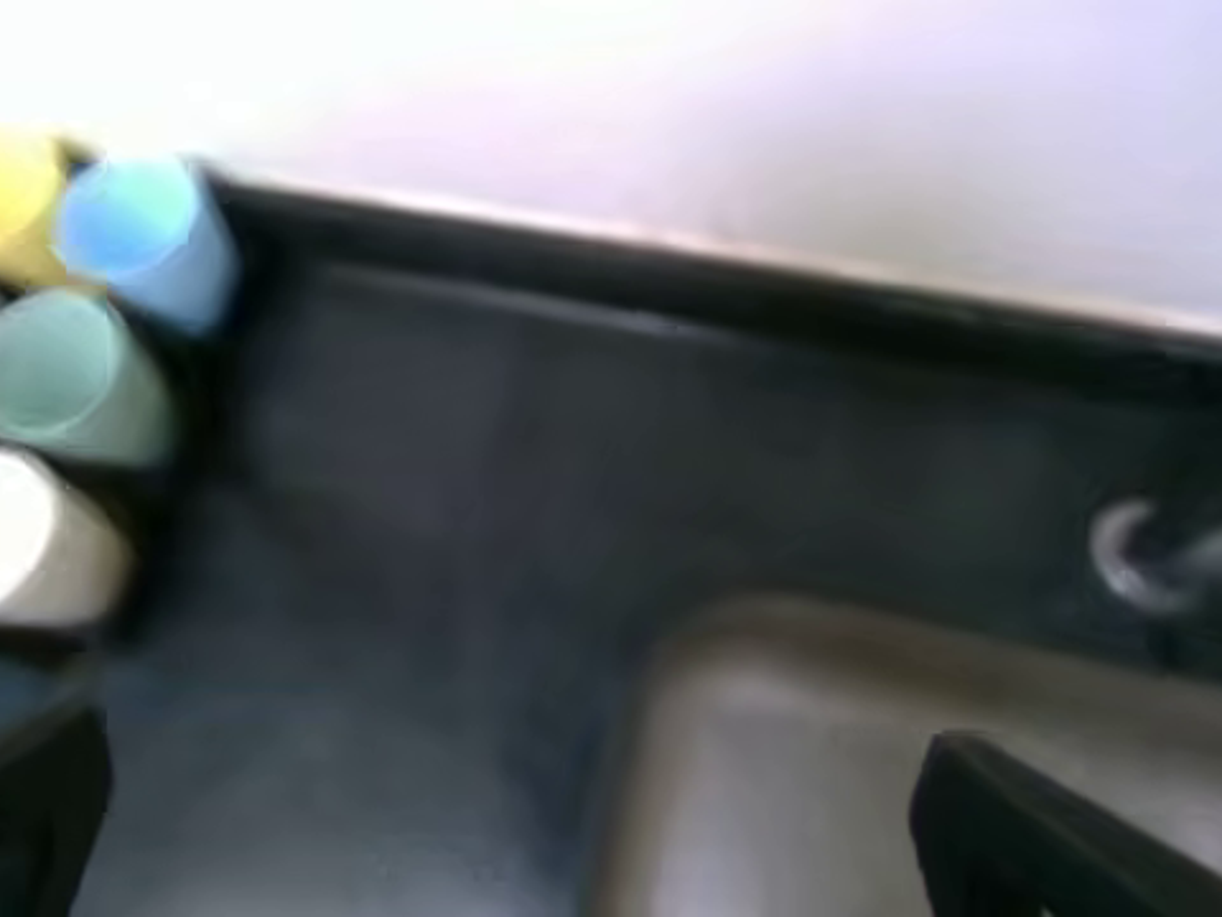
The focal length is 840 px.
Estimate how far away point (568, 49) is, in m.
0.34
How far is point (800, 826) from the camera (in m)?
0.38
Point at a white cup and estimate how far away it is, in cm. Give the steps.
Location: (8, 551)
Edges: (4, 623), (11, 450)
Size in pixels = sqrt((11 - 4)^2 + (623 - 450)^2) = 173 px
Physical size ≈ 7.6 cm
Depth = focal length * physical size / size in pixels = 840 * 7.6 / 173 = 36.9 cm
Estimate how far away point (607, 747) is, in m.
0.39
